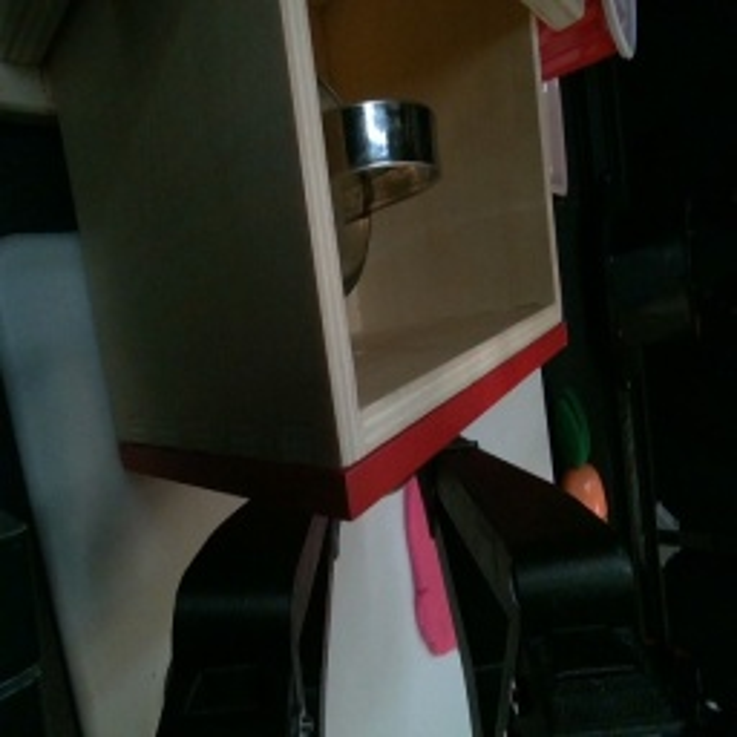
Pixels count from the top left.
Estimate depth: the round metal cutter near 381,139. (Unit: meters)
About 0.112 m
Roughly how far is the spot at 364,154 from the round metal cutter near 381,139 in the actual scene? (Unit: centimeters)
About 0.5 cm
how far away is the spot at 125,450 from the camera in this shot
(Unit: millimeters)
About 109 mm
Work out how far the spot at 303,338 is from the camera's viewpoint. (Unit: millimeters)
About 63 mm
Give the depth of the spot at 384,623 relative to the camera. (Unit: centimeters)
About 18.9 cm
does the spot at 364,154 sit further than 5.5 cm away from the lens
Yes
